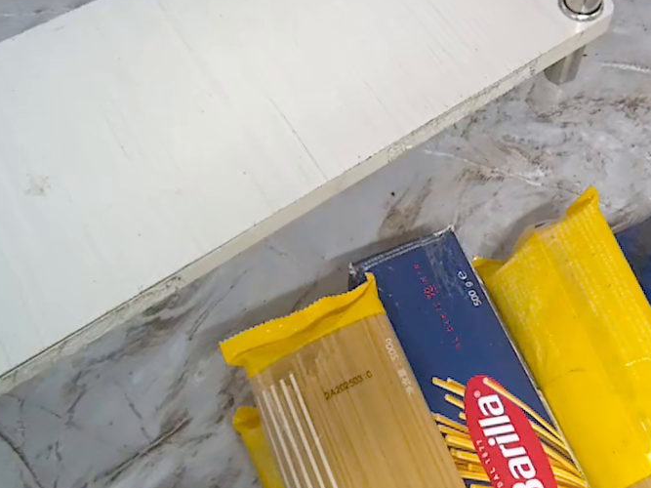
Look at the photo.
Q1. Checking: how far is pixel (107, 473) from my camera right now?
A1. Estimated at 39.8 centimeters.

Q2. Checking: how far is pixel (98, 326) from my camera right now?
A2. Estimated at 37.3 centimeters.

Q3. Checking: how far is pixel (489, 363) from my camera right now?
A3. Estimated at 35.5 centimeters.

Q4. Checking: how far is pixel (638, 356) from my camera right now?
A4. Estimated at 34.1 centimeters.

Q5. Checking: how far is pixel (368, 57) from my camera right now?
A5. Estimated at 42.3 centimeters.

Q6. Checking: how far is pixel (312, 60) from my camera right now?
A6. Estimated at 42.6 centimeters.

